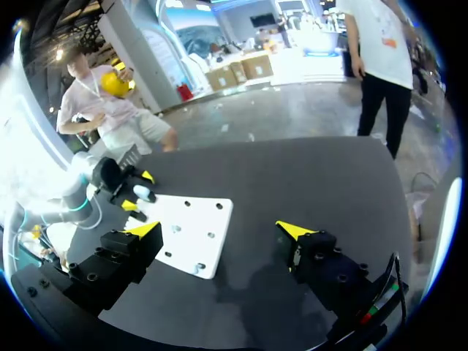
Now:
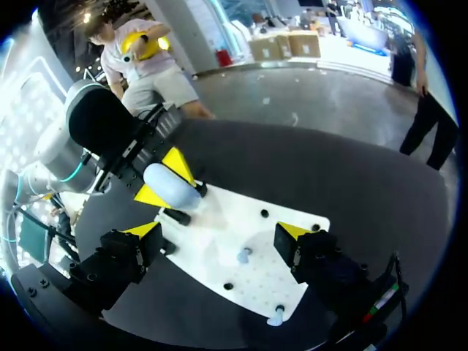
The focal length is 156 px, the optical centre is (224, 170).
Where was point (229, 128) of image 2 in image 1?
[173, 156]
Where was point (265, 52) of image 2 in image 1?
[221, 81]
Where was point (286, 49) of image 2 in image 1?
[240, 74]
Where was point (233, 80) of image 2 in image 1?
[195, 113]
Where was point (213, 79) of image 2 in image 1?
[177, 114]
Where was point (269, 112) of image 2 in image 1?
[228, 138]
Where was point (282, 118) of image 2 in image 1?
[240, 141]
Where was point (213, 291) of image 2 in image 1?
[164, 263]
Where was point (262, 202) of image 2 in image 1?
[189, 198]
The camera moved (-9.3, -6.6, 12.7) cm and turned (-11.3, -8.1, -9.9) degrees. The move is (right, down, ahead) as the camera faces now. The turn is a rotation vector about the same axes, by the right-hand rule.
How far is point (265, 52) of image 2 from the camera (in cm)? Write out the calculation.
Match in image 1: (221, 81)
Lens distortion: too large to triangulate
Depth by eye ≈ 215.8 cm
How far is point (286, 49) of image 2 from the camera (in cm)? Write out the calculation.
Match in image 1: (240, 74)
Lens distortion: too large to triangulate
Depth by eye ≈ 194.0 cm
